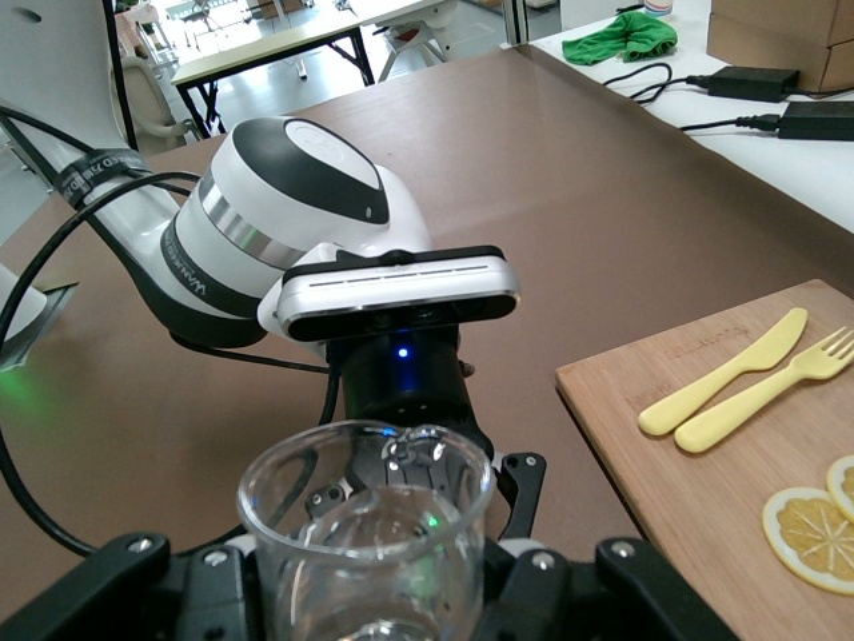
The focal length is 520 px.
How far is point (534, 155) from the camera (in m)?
0.760
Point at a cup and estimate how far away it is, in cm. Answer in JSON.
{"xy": [363, 510], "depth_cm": 14.7}
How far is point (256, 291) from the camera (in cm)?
33.8
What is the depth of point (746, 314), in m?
0.416
